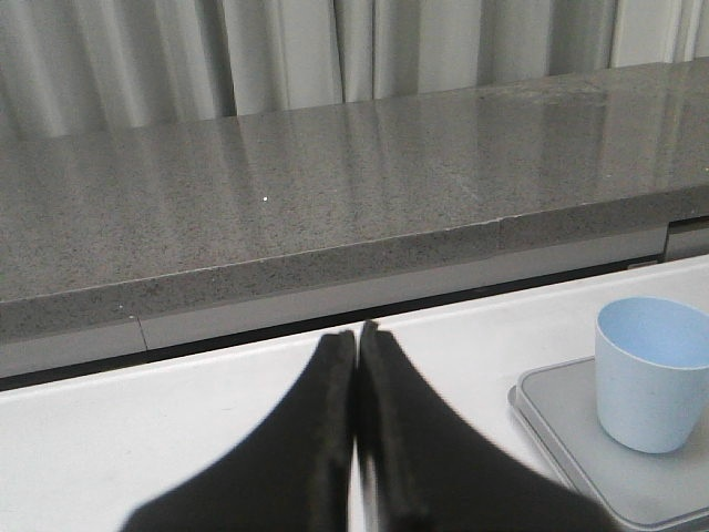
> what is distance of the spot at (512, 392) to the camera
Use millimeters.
Close to 442 millimeters.
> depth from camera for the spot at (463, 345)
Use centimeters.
Close to 53.5 centimeters.
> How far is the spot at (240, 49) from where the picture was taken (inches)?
Around 40.7 inches.
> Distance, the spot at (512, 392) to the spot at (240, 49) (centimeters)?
83.9 centimeters or so.
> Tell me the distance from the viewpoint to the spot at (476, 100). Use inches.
The depth is 40.8 inches.
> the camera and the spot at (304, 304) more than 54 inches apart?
No.
